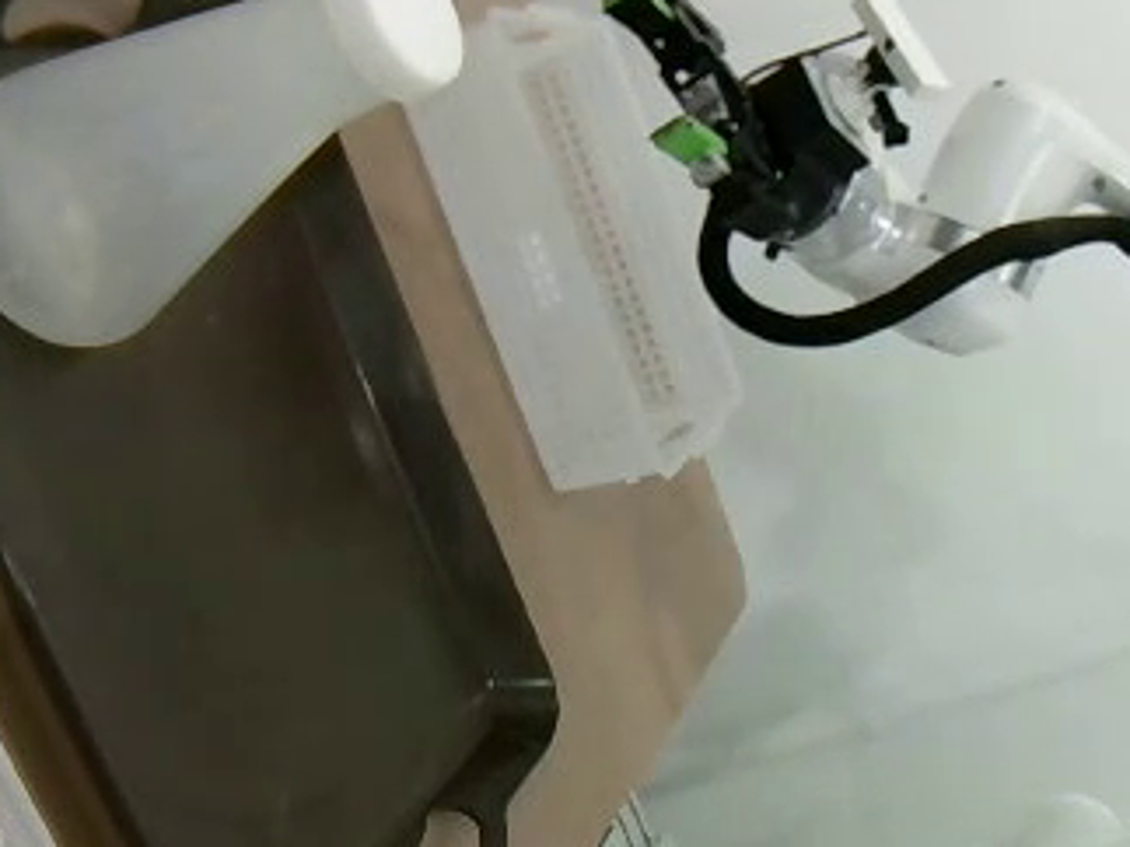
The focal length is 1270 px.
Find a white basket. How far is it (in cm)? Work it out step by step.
Location: (533, 204)
Edges: (495, 11), (673, 472)
Size in the image = √((673 - 495)² + (472 - 11)²) = 494 px
Physical size ≈ 28.5 cm
Distance from the camera = focal length × physical size / size in the image = 1270 × 28.5 / 494 = 73.3 cm
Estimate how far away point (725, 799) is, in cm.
210.3
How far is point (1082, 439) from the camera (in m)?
1.720
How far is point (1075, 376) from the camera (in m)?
1.684
